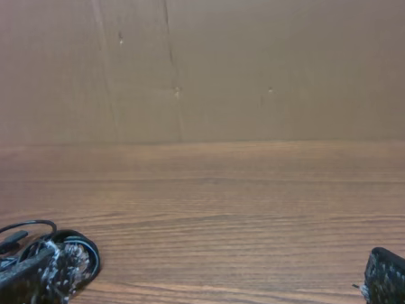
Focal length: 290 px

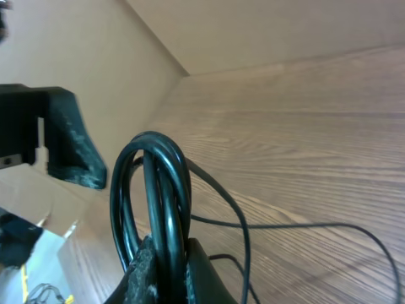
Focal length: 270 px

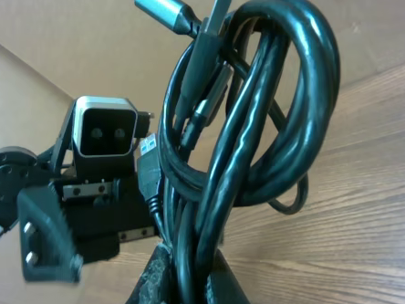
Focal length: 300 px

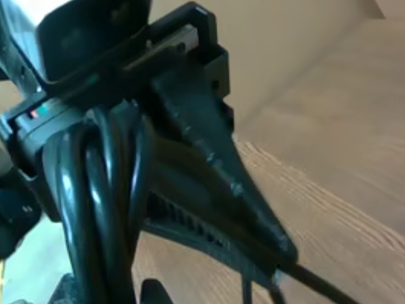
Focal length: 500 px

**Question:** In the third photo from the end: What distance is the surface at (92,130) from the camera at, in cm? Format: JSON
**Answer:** {"estimate_cm": 94.0}

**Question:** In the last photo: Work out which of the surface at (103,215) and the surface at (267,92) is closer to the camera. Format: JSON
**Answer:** {"estimate": "surface at (103,215)"}

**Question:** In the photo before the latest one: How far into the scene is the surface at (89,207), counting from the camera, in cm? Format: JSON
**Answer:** {"estimate_cm": 23.4}

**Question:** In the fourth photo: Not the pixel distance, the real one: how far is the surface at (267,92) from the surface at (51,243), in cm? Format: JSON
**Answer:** {"estimate_cm": 234.4}

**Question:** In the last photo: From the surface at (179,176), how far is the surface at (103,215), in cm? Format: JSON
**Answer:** {"estimate_cm": 8.2}

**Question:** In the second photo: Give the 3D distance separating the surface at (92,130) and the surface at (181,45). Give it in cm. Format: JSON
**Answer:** {"estimate_cm": 43.1}

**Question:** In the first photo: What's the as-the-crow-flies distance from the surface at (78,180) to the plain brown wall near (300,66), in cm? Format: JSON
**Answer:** {"estimate_cm": 46.7}

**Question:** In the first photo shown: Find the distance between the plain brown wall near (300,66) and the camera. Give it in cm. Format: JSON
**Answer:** {"estimate_cm": 55.2}

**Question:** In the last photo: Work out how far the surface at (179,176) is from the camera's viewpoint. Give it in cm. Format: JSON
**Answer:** {"estimate_cm": 17.1}

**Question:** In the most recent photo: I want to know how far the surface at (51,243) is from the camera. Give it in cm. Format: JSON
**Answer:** {"estimate_cm": 303.7}

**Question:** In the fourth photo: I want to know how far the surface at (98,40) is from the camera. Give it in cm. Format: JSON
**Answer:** {"estimate_cm": 16.6}

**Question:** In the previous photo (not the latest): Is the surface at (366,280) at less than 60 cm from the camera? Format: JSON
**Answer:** {"estimate": true}

